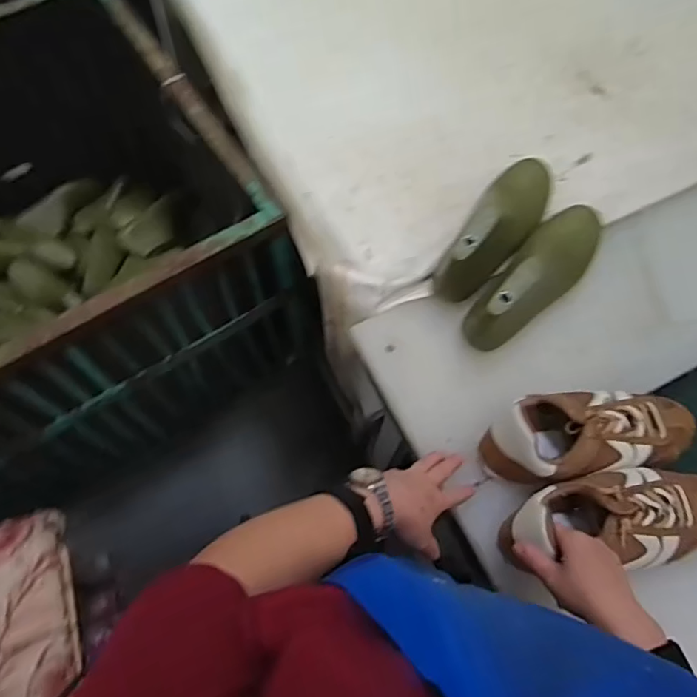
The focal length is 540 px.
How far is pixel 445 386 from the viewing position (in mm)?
679

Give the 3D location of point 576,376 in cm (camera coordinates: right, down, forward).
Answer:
(30.8, 3.8, 73.0)

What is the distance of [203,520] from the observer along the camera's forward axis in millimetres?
1207

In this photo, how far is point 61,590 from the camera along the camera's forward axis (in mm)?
717

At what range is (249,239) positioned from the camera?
31.38 inches

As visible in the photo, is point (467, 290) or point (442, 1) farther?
point (442, 1)

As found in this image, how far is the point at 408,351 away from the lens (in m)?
0.681

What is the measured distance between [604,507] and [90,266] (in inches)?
43.29

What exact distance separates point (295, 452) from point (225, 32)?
873 mm

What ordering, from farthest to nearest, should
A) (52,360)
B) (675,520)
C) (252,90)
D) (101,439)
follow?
(101,439) → (252,90) → (52,360) → (675,520)

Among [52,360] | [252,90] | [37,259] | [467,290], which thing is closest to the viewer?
[467,290]

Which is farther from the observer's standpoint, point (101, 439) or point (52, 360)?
point (101, 439)

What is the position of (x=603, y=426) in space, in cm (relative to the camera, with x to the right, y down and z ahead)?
(27.8, 8.5, 58.9)

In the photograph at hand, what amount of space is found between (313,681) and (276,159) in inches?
29.48

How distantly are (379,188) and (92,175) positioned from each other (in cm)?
86.6

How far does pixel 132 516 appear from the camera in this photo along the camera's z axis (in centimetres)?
111.6

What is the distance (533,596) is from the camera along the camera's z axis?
0.568 metres

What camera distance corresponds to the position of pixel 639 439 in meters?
0.605

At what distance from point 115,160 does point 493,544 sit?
48.40 inches

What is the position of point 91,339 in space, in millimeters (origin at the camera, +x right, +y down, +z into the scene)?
(-362, -13, 776)

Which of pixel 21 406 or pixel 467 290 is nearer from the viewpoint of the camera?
pixel 467 290

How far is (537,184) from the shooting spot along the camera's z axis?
2.517ft

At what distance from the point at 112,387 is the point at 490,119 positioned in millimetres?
749
